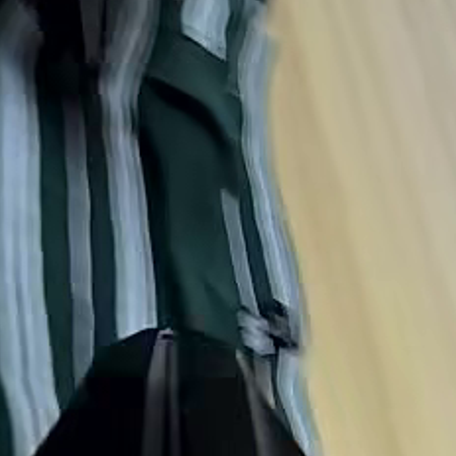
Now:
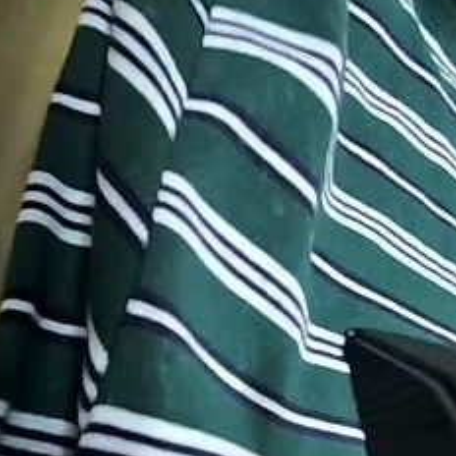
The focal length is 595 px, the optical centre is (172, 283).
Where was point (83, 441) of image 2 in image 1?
moved
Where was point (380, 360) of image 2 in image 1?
on the gripper
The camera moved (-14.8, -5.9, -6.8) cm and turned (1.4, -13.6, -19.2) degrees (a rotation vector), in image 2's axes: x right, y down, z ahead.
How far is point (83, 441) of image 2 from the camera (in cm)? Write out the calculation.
Same point in image 1: it moved, so can't triangulate
Depth by eye ~ 8.7 cm
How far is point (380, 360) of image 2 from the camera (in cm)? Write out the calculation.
Same point in image 1: it moves with the camera, so can't triangulate
Depth by eye ~ 8.2 cm
